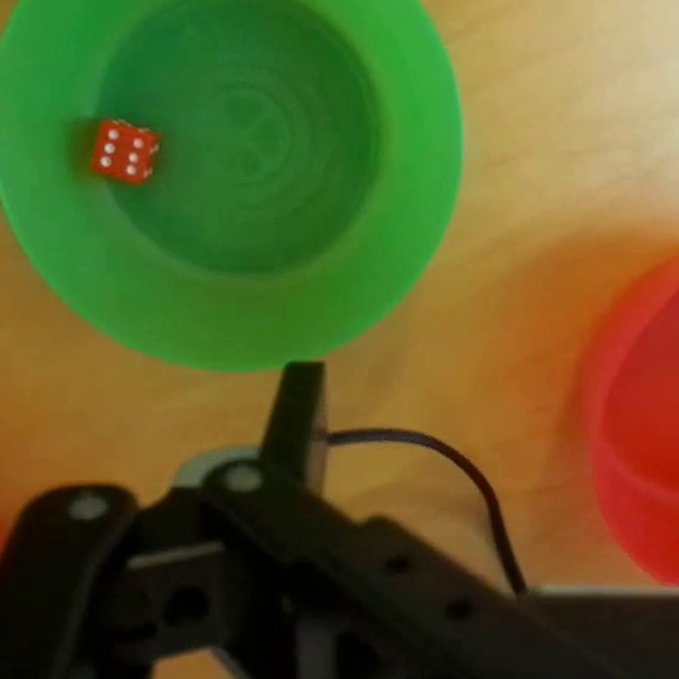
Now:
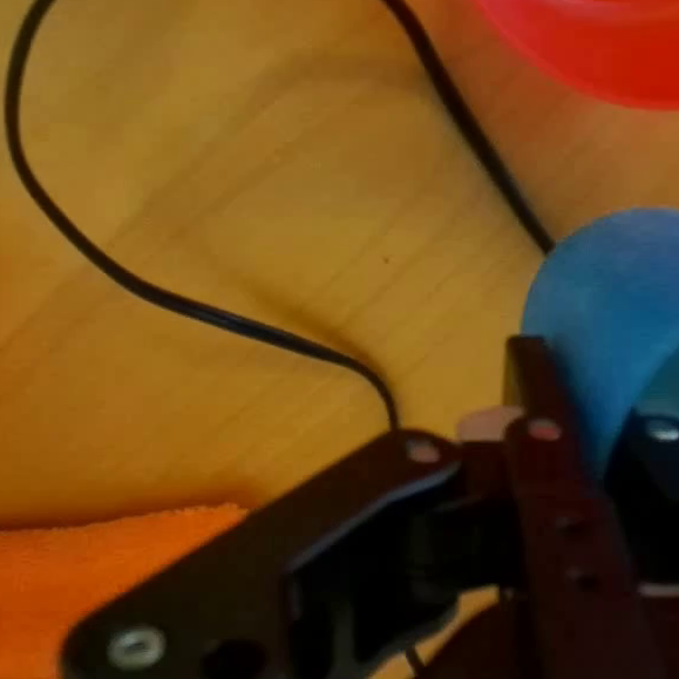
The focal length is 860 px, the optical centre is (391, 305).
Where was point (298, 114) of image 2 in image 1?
[423, 495]
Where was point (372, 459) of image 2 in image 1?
on the gripper
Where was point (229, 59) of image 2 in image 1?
[390, 446]
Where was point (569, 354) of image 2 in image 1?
on the gripper
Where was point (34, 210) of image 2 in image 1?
hidden
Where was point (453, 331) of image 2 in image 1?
out of view
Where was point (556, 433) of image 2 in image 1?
on the gripper
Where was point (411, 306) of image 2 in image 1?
hidden
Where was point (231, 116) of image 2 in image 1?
[375, 484]
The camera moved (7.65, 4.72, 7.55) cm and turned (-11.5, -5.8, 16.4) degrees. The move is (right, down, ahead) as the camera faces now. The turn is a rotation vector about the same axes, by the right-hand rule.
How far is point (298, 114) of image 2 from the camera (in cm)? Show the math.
Match in image 1: (423, 495)
Lens distortion: small
Without the rotation = (423, 495) rotated by (11.5, 5.8, -16.4) degrees = (536, 294)
Parallax in x = 536 − 298 = 238 px
Pixels from centre = 536 − 391 = 145 px
Depth = (focal length × move right − pixels from centre × move ahead) / parallax = (860 × 7.65 − 145 × 7.55) / 238 = (6579 − 1094.75) / 238 = 5484.25 / 238 = 23.0 cm
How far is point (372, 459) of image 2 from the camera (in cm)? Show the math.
Match in image 1: it moves with the camera, so can't triangulate
Estimated depth ≈ 11.7 cm
